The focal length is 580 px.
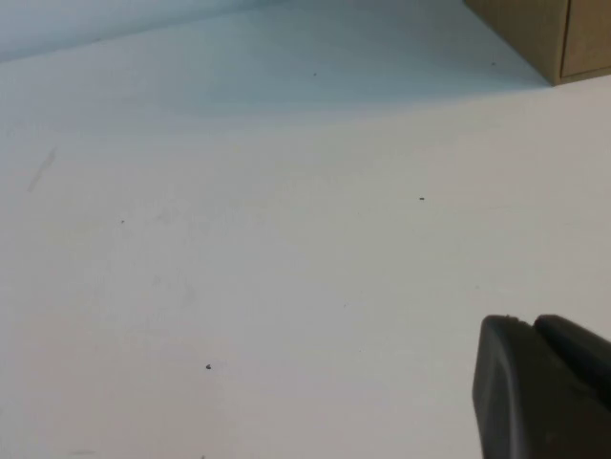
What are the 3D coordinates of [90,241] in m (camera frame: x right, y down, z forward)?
(-0.134, 0.003, 0.373)

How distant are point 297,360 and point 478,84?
283 millimetres

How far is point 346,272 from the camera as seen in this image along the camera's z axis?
12.43 inches

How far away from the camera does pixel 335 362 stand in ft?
0.889

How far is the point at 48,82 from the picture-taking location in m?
0.588

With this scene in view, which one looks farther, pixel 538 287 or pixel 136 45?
pixel 136 45

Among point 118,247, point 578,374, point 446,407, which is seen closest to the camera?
point 578,374

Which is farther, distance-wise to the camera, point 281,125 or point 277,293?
point 281,125

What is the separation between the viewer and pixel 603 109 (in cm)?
39.6

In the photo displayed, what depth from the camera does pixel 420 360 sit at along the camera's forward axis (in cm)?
26.5

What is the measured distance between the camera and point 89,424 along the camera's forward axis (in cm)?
26.6

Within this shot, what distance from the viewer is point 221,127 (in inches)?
18.17

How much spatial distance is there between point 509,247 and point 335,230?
0.317 feet

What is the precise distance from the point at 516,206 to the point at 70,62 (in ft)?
1.628

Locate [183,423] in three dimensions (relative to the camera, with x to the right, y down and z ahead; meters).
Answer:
(-0.052, 0.083, 0.260)

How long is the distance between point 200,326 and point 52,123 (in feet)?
1.006

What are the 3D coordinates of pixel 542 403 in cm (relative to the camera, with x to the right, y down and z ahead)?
(3.4, 2.3, 8.1)

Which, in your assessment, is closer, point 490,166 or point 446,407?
point 446,407

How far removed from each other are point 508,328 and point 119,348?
235mm

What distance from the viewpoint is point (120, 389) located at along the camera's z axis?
27.9cm

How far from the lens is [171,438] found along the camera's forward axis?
0.254 m

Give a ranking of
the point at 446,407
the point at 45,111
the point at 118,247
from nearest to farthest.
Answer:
the point at 446,407
the point at 118,247
the point at 45,111

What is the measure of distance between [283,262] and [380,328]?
7.4 cm
